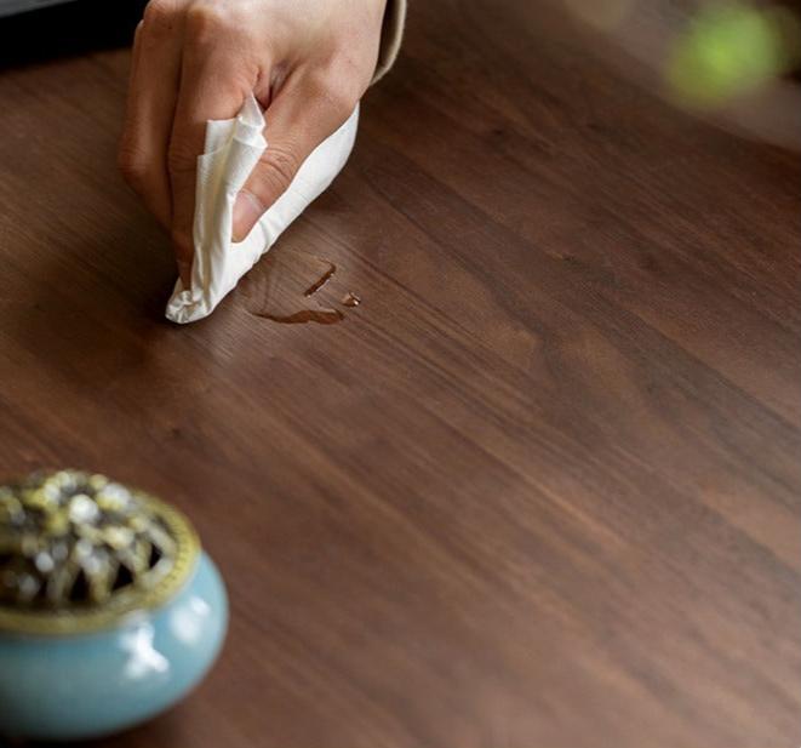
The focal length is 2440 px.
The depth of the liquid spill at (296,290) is 78.7 cm.
